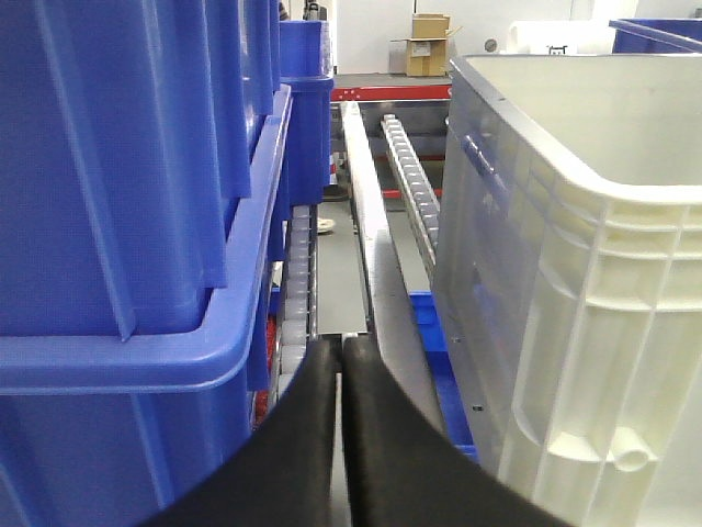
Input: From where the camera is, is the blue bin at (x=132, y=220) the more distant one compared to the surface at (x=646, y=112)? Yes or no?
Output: no
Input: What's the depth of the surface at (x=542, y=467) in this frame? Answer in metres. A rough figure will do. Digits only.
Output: 0.26
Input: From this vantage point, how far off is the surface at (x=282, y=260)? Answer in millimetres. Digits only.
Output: 557
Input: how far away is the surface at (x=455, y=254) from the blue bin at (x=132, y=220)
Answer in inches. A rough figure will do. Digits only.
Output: 12
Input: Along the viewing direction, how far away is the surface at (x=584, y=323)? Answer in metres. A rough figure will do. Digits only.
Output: 0.23
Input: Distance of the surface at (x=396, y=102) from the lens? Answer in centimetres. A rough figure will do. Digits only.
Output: 110
